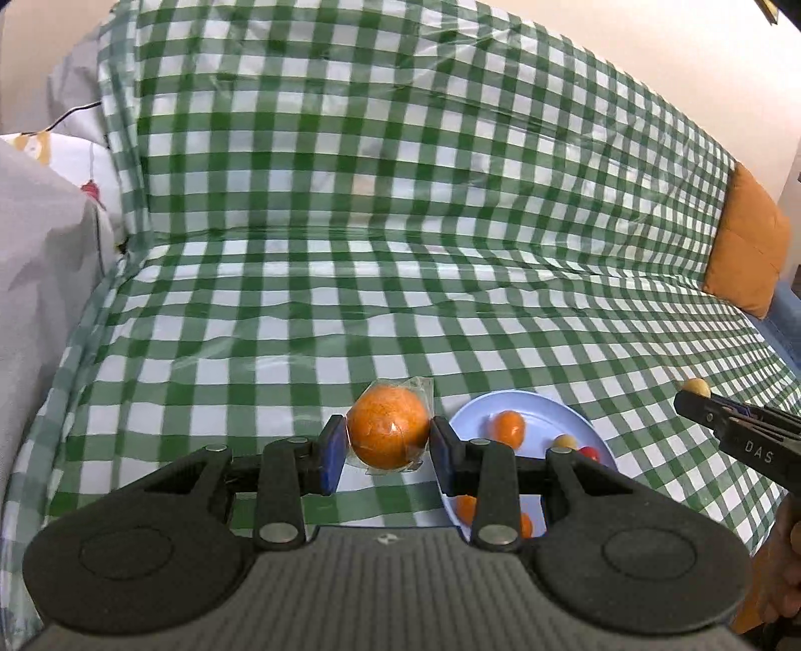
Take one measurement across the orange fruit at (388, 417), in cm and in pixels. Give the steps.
Physical span ≈ 3.5 cm
Endpoints: (382, 469), (392, 386)
Span in the image = √((392 - 382)² + (469 - 386)²) = 84 px
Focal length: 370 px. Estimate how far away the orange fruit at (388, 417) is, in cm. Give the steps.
Depth = focal length × physical span / span in the image = 370 × 3.5 / 84 = 15.4 cm
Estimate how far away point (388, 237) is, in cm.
58.3
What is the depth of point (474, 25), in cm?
42.5
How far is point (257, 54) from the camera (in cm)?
38.2
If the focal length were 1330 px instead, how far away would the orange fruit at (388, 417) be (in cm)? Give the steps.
Depth = focal length × physical span / span in the image = 1330 × 3.5 / 84 = 55.4 cm
